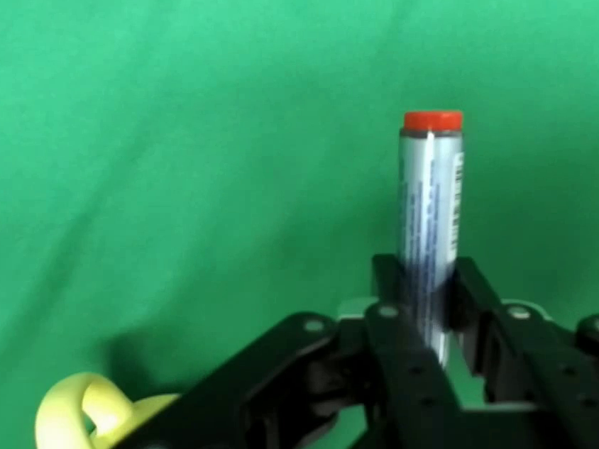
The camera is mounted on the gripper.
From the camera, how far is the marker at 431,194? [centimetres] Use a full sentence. The marker at 431,194 lies at roughly 14.7 cm from the camera.
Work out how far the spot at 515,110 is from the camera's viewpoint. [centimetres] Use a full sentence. The z-distance from the camera to the spot at 515,110 is 25.5 cm.
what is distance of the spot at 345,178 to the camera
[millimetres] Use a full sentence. From the viewpoint of this photo, the spot at 345,178 is 245 mm away.
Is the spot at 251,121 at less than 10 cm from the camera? No
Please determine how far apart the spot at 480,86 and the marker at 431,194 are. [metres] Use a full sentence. In the real scene, the spot at 480,86 and the marker at 431,194 are separated by 0.128 m, point to point.
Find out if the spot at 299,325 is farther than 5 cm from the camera Yes
